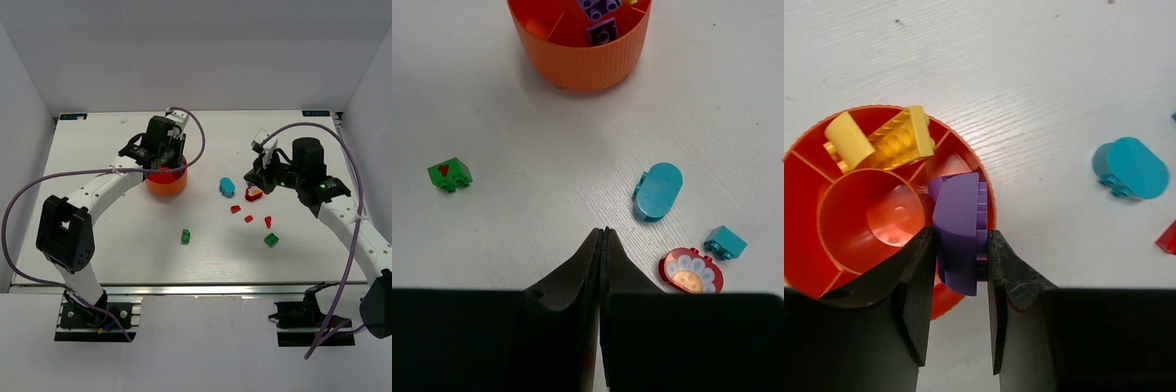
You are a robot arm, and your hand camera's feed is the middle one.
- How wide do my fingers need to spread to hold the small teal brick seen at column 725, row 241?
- Roughly 3.7 cm.
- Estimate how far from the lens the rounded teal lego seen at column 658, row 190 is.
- Maybe 33.7 cm.
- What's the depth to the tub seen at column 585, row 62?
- Close to 32.1 cm.
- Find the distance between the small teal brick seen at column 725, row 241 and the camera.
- The camera is 32.8 cm from the small teal brick seen at column 725, row 241.
